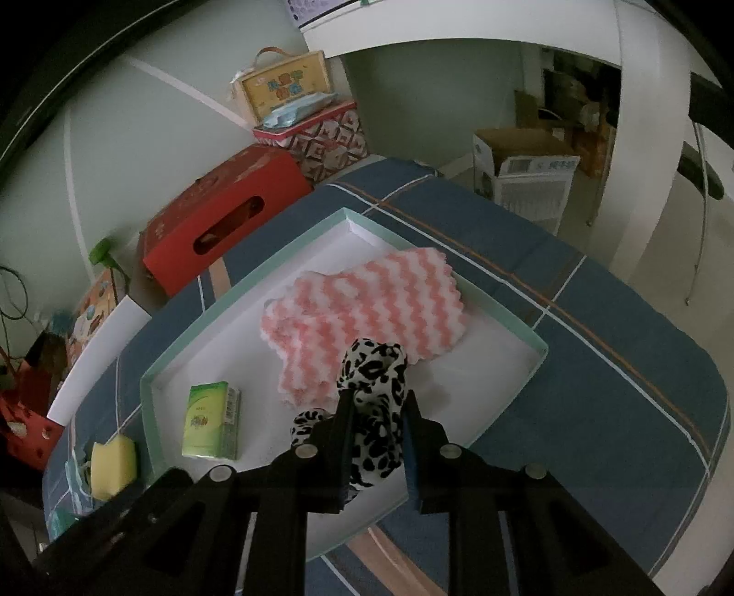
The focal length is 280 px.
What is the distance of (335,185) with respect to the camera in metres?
0.36

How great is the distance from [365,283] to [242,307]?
0.494ft

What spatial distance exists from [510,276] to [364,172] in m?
0.27

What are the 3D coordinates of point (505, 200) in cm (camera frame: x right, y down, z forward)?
(26.5, -24.4, 47.7)

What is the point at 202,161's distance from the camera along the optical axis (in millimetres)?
500

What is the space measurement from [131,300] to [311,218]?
0.32 metres

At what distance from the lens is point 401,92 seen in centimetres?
67.9

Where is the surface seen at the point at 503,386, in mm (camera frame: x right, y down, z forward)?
(85, 41, 165)

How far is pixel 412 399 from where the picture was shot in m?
0.11

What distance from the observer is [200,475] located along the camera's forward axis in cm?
17.9

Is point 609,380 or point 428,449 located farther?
point 609,380

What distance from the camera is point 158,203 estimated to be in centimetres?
48.6

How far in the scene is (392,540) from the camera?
5.30 inches

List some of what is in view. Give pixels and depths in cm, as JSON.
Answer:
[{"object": "leopard-print scrunchie", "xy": [374, 381], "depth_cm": 10.9}]

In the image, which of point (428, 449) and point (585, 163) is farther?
point (585, 163)

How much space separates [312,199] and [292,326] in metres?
0.24

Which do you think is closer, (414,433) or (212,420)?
(414,433)

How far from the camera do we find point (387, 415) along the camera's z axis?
4.15 inches
